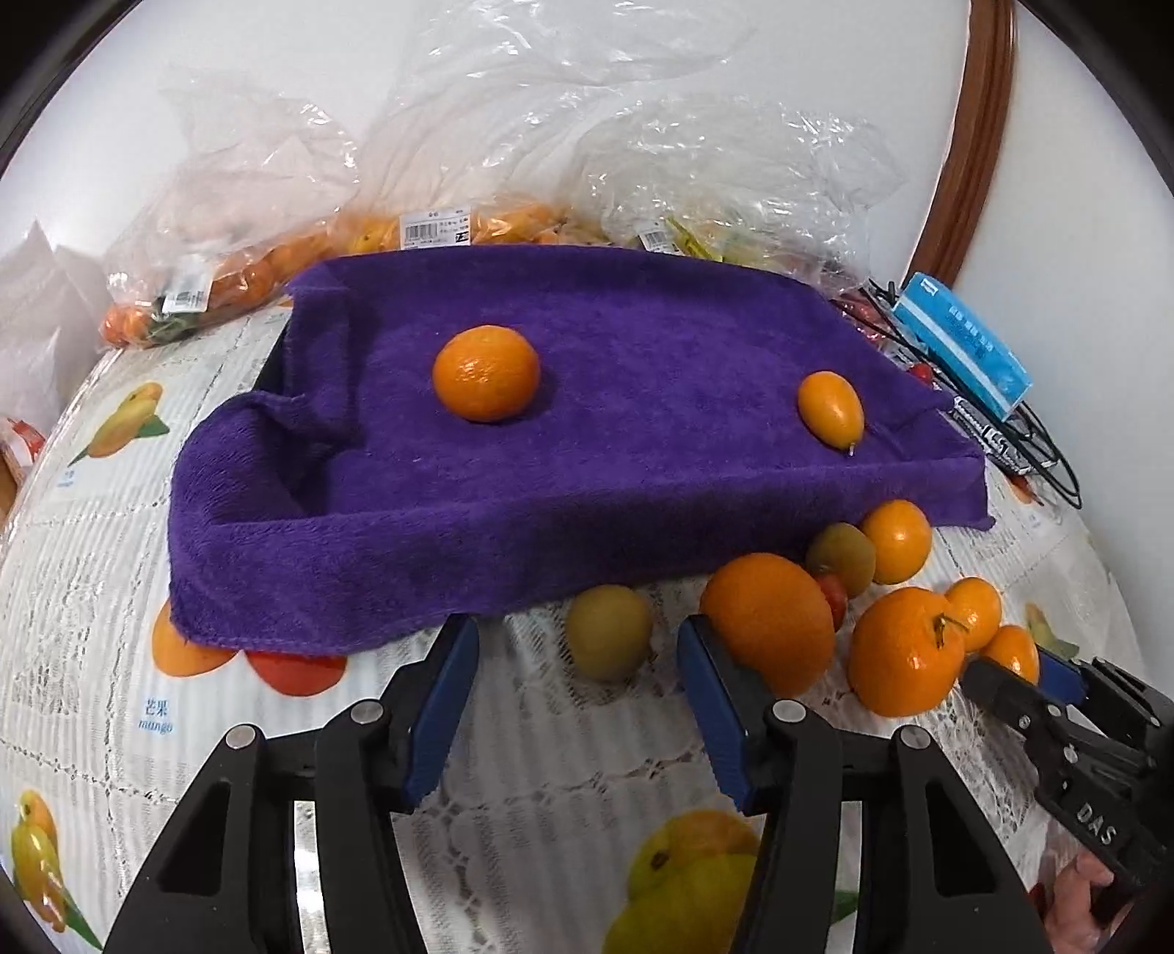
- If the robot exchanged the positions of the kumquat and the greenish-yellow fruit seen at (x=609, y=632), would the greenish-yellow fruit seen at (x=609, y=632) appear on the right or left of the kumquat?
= right
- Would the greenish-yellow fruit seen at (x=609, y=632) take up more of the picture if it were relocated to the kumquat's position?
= no
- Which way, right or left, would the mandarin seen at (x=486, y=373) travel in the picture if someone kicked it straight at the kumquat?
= right
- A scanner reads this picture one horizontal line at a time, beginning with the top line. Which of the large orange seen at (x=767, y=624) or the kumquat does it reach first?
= the kumquat
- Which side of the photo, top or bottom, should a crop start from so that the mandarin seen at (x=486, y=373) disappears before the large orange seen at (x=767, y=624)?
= top
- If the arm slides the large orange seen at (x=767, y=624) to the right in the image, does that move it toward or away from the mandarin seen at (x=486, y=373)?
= away from
